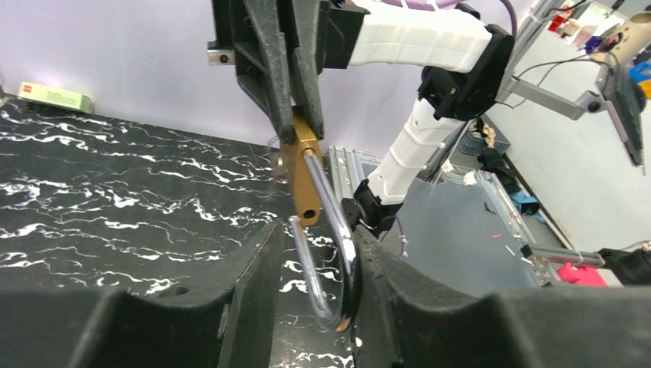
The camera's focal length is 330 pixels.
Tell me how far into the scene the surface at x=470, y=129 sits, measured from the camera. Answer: about 265.0 centimetres
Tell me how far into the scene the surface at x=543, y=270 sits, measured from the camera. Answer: about 83.0 centimetres
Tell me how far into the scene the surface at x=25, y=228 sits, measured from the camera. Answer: about 51.7 centimetres
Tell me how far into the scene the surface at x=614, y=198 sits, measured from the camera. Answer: about 205.3 centimetres
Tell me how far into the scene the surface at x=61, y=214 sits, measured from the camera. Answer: about 55.1 centimetres
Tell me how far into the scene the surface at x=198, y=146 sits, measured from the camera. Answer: about 76.1 centimetres
